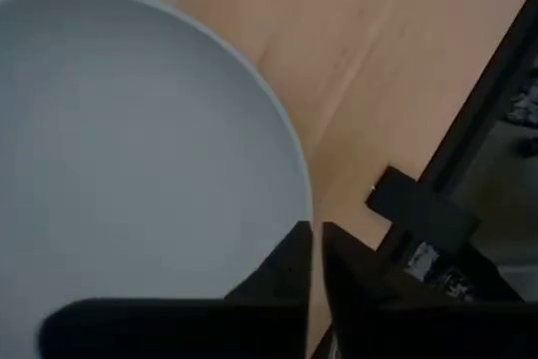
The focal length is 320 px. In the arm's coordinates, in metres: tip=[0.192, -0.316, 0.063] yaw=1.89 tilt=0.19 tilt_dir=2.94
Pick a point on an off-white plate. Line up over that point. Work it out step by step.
Off-white plate: pixel (140, 189)
Where the gripper would land: (298, 195)
Error right in the image ≈ -0.084 m
Error up in the image ≈ 0.003 m
Image right, in the arm's axes = (cos(yaw), sin(yaw)) = (cos(1.89), sin(1.89)) = (-0.314, 0.949)
Image up, in the arm's axes = (-sin(yaw), cos(yaw)) = (-0.949, -0.314)
Move = error right × image right + error up × image up = -0.084 × (-0.314, 0.949) + 0.003 × (-0.949, -0.314) = (0.024, -0.081) m
Goal = tip + move = (0.192, -0.316) + (0.024, -0.081) = (0.216, -0.397) m
Length of the move = √(0.024² + (-0.081)²) = 0.084 m
Already lined up (within 0.02 m)? 0.084 ≥ 0.02, so no
